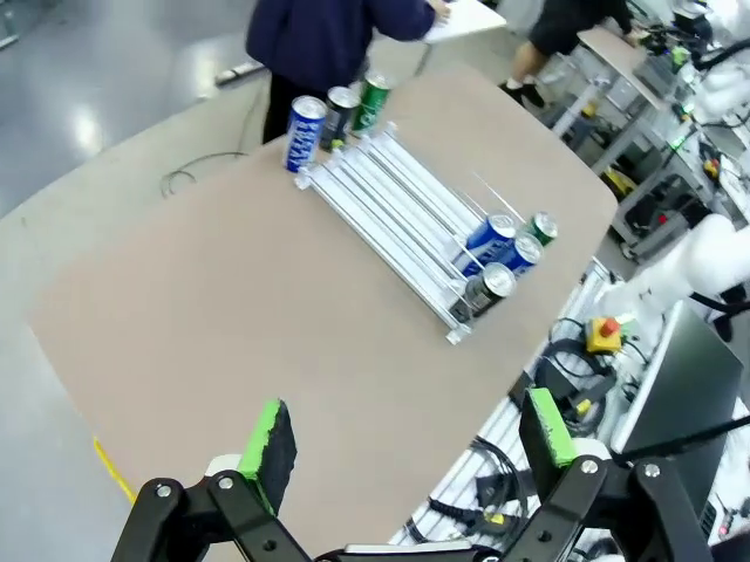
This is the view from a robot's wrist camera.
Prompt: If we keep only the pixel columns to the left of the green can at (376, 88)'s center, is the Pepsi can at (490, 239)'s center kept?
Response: no

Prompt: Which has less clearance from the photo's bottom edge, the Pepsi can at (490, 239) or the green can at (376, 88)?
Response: the Pepsi can

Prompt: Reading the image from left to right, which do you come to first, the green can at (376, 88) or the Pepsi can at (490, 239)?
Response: the green can

